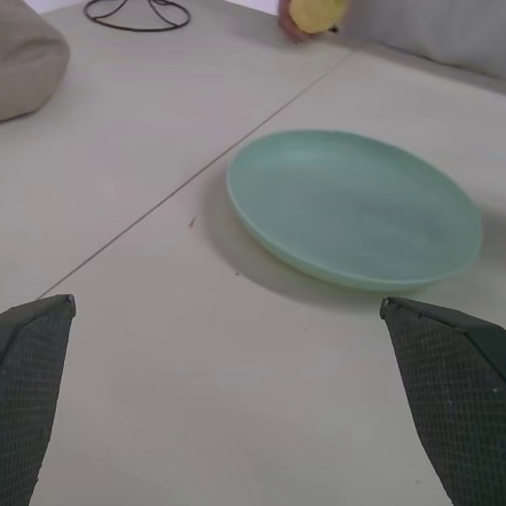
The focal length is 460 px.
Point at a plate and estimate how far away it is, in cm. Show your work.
Position in the image: (346, 206)
Opposite edges: (228, 173), (478, 248)
Size in the image = √((478 - 228)² + (248 - 173)²) = 261 px
Physical size ≈ 18.3 cm
Depth = focal length · physical size / size in the image = 460 · 18.3 / 261 = 32.3 cm
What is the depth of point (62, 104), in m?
0.452
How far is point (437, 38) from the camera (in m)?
0.633
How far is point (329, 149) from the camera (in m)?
0.412
